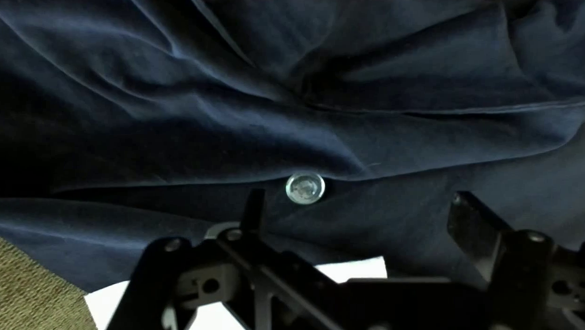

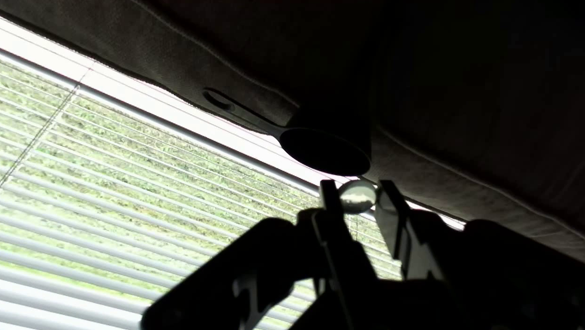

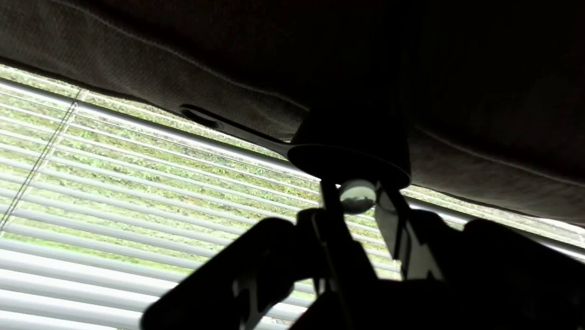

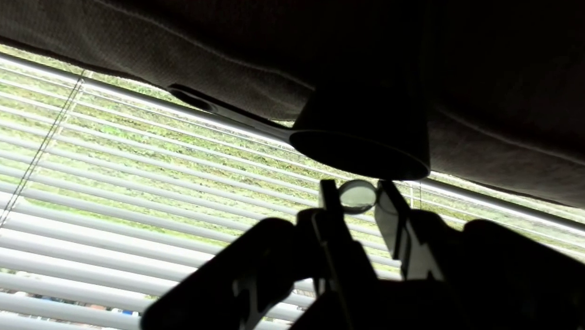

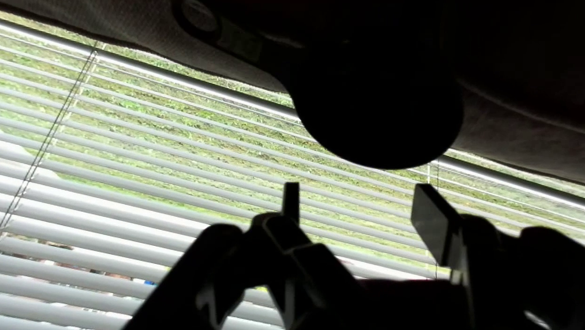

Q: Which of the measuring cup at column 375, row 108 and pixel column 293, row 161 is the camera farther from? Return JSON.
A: {"estimate": "pixel column 293, row 161"}
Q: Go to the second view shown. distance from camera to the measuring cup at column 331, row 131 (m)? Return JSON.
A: {"estimate_m": 0.296}
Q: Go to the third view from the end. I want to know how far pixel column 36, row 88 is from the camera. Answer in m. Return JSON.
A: {"estimate_m": 0.467}
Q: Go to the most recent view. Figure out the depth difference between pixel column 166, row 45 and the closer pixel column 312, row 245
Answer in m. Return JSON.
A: {"estimate_m": 0.145}
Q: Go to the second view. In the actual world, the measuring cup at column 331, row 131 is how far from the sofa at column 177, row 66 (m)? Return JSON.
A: {"estimate_m": 0.159}
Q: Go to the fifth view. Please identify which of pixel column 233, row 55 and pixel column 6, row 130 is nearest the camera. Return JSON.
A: {"estimate": "pixel column 233, row 55"}
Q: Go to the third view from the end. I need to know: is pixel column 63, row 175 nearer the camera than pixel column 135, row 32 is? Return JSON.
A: {"estimate": false}
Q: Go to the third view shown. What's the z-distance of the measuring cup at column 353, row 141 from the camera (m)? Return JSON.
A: {"estimate_m": 0.221}
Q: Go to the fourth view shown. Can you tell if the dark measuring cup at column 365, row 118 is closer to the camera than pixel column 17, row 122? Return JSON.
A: {"estimate": true}
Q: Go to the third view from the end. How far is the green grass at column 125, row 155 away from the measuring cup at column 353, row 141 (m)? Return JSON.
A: {"estimate_m": 0.384}
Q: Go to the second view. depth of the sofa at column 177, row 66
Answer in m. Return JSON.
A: {"estimate_m": 0.324}
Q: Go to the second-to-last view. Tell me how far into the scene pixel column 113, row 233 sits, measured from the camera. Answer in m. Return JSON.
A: {"estimate_m": 0.428}
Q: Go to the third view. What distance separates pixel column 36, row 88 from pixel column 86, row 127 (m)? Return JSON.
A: {"estimate_m": 0.081}
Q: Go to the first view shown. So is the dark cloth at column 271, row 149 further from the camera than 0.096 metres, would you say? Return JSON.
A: {"estimate": true}
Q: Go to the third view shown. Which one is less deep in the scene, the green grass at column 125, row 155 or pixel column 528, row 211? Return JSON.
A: {"estimate": "pixel column 528, row 211"}
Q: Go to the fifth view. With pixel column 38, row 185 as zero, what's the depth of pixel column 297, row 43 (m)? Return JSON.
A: {"estimate_m": -0.203}
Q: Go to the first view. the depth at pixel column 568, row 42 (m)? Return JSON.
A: {"estimate_m": 0.203}
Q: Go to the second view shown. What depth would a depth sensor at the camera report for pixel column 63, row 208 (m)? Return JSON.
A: {"estimate_m": 0.459}
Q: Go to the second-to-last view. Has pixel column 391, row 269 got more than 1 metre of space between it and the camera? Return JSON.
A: {"estimate": false}
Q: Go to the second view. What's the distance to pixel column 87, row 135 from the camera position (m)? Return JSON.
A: {"estimate_m": 0.513}
